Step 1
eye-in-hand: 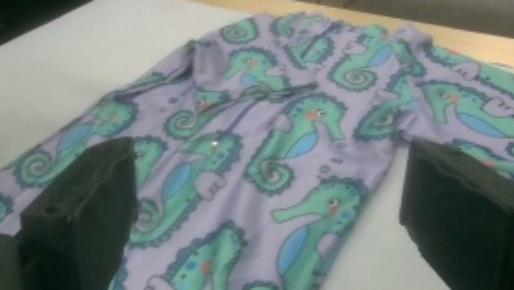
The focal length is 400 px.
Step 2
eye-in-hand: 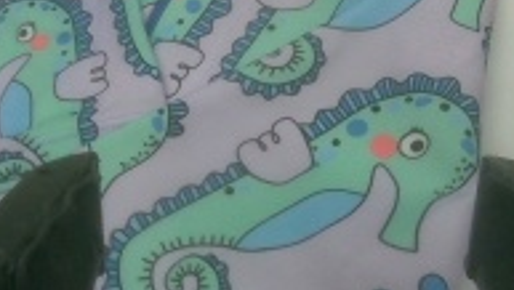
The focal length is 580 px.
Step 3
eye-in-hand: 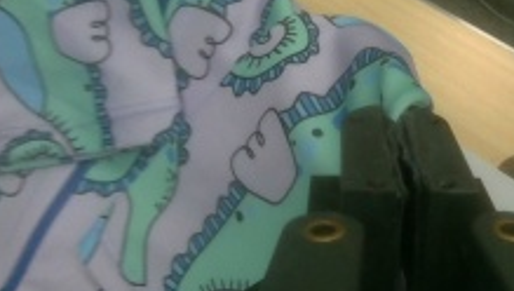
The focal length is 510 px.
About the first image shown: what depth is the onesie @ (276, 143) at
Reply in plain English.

Approximately 309 millimeters.

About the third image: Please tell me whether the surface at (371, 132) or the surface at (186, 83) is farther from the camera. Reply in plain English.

It's the surface at (186, 83).

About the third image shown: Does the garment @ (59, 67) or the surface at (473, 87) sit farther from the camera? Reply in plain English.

The farther one is the surface at (473, 87).

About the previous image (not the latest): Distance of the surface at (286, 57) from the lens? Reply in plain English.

Somewhere near 202 millimeters.

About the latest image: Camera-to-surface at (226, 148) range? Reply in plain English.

Roughly 156 millimeters.

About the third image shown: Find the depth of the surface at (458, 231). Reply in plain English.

It's roughly 74 millimeters from the lens.

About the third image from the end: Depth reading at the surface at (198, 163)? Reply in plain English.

It's 304 millimeters away.

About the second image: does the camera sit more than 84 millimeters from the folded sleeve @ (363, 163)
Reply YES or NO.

YES

